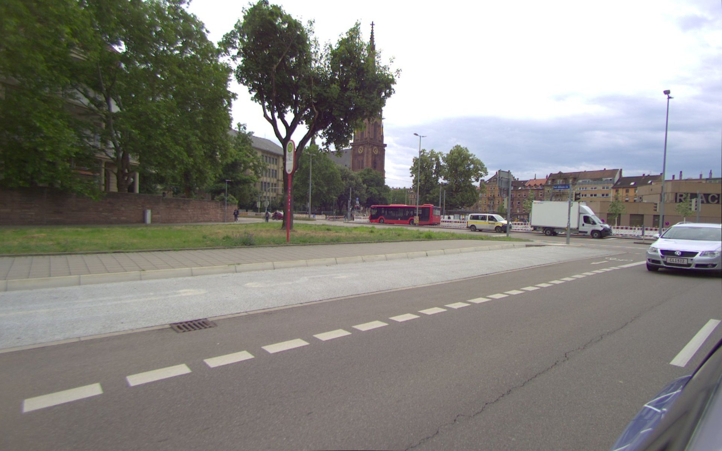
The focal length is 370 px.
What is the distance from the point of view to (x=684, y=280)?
928 centimetres

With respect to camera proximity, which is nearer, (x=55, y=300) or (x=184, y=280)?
(x=55, y=300)

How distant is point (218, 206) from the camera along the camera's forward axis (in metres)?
40.9

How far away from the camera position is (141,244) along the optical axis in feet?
36.5

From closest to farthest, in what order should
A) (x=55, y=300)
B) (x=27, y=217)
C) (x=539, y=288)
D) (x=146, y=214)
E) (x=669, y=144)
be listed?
(x=55, y=300)
(x=539, y=288)
(x=27, y=217)
(x=146, y=214)
(x=669, y=144)

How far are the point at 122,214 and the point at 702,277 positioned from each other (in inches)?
1290

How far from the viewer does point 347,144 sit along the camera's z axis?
19.5 metres

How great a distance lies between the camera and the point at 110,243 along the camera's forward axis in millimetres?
10778

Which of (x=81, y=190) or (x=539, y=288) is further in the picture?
(x=81, y=190)

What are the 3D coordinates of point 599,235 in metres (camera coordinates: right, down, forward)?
(21.65, 1.18, 33.27)

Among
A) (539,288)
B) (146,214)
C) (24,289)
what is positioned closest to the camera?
(24,289)

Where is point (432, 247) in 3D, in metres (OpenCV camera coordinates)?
(2.95, 0.97, 14.47)

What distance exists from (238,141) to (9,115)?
39.0 meters

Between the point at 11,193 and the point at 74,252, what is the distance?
17.9 meters

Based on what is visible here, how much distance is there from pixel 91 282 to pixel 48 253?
3.00 meters

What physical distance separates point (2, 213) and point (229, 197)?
2577 cm

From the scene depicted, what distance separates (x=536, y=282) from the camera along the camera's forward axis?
908 centimetres

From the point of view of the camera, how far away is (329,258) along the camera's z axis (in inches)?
422

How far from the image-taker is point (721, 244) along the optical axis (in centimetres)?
998

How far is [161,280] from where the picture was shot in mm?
7668

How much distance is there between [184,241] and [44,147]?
1376 centimetres

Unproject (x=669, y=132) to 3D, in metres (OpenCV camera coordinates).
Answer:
(27.00, -7.42, 32.22)

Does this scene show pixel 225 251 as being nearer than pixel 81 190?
Yes
